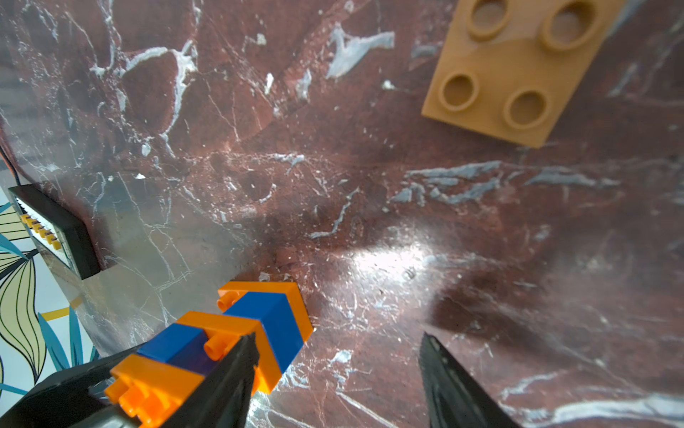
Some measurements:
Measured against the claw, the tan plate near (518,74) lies right.
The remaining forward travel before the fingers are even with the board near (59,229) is 0.156 m.
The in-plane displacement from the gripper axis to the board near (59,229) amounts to 0.298 m left and 0.044 m down.
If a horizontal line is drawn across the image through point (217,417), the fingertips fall above it.
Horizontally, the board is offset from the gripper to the left.
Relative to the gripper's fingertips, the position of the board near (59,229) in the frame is higher.
